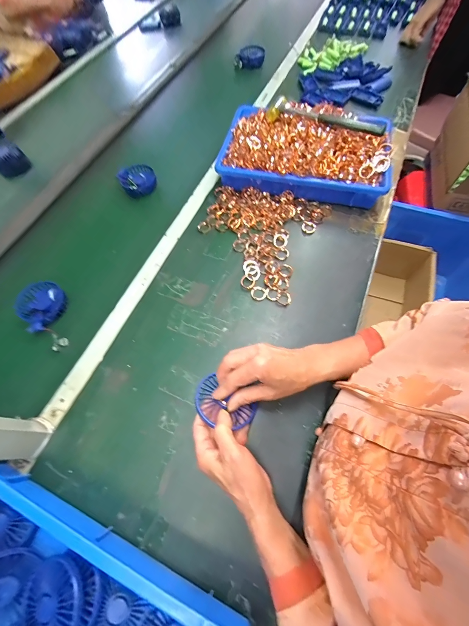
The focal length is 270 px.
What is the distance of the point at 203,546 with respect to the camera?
0.359 m

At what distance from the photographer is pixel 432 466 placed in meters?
0.198

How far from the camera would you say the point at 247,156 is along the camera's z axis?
566 mm

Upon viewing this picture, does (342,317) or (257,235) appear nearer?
(342,317)

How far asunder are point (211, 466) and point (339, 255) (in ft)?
1.475

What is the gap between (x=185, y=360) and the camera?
464mm

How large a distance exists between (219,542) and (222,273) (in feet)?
1.389

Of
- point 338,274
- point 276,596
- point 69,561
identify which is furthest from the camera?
point 338,274

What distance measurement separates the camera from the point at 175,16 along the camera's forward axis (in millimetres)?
1072

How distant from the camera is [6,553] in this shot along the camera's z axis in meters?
0.322

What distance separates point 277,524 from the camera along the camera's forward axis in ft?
0.983

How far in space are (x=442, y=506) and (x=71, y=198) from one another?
104.5 cm

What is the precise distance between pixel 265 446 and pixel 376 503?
208 mm

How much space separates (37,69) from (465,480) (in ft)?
4.606

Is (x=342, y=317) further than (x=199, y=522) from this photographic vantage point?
Yes

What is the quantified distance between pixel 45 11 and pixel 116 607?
196.9 cm

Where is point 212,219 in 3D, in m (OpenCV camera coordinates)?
(-0.050, -0.206, 0.577)

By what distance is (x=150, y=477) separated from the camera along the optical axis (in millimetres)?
388

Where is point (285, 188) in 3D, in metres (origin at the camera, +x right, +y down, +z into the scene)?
(0.111, -0.275, 0.583)

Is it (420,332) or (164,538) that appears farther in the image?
(164,538)

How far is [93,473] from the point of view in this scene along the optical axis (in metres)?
0.390

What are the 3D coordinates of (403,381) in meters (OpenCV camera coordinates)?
(0.168, 0.068, 0.270)

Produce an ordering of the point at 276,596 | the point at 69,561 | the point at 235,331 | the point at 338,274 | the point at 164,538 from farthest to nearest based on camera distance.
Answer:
1. the point at 338,274
2. the point at 235,331
3. the point at 164,538
4. the point at 69,561
5. the point at 276,596
